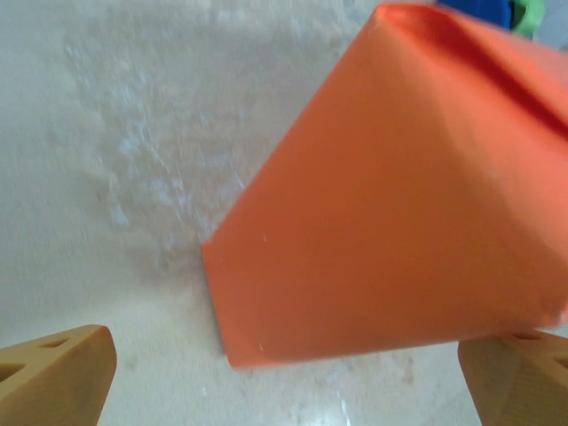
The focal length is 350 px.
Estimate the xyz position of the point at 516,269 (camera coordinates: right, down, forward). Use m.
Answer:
(0.043, 0.011, 0.062)

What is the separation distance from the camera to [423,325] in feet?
0.264

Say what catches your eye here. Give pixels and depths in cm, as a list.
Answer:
- paper (399, 204): 7.7 cm

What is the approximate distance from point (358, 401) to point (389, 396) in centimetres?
2.5

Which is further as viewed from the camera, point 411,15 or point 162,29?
point 162,29

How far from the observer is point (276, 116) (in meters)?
0.237

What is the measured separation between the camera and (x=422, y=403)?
0.233 m

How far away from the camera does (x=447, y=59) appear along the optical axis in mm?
71

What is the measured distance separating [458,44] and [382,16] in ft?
0.055

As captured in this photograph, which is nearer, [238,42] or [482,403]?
[482,403]

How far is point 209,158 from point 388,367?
0.582ft

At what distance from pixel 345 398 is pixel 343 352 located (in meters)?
0.122

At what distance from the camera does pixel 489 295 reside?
6.7cm

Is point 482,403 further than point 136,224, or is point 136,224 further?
point 136,224

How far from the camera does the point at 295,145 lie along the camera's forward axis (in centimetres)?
10.2

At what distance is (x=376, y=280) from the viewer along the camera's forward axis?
8.8cm

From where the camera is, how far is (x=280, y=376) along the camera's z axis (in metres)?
0.191

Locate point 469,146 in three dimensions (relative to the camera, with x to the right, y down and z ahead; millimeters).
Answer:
(35, -12, 65)
